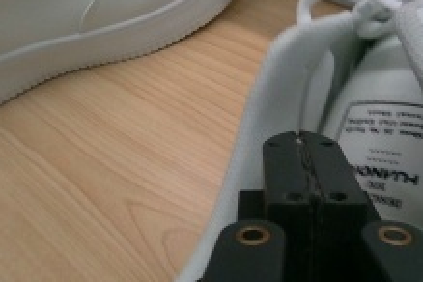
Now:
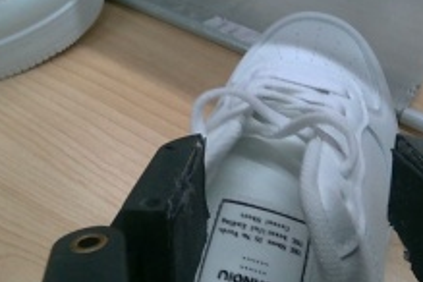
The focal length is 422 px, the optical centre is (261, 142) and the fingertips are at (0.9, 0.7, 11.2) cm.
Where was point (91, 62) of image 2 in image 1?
[235, 36]
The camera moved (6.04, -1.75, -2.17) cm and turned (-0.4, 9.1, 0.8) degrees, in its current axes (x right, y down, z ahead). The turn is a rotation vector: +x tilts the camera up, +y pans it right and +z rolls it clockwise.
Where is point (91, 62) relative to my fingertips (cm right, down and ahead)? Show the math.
In image 1: (235, 36)
Lens distortion: small
Corrected for the turn = (235, 36) rotated by (0.4, -9.1, -0.8) degrees = (165, 31)
Parallax in x = 165 − 91 = 74 px
Pixels from centre = 165 − 261 = -96 px
Depth = (focal length × move right − pixels from centre × move ahead) / parallax = (422 × 6.04 − (-96) × (-2.17)) / 74 = (2548.88 − 208.32) / 74 = 2340.56 / 74 = 31.6 cm
Right of the camera = (x − centre x) × depth / focal length = (91 − 261) × 31.6 / 422 = -12.7 cm
Down from the camera = (y − centre y) × depth / focal length = (62 − 142) × 31.6 / 422 = -6.0 cm
Offset = (right, down, depth) − fingertips = (-12.7, -6.0, 31.6) − (0.9, 0.7, 11.2) = (-13.6, -6.7, 20.4) cm
Between the fingers? no
